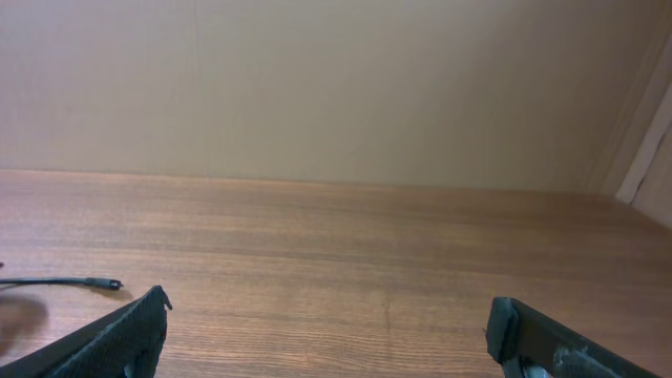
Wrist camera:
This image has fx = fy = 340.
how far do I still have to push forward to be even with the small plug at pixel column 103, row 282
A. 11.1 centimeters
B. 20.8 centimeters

B

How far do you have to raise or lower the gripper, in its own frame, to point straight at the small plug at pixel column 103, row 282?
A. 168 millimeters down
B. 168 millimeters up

A

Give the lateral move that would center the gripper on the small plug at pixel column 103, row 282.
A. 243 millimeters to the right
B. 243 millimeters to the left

B

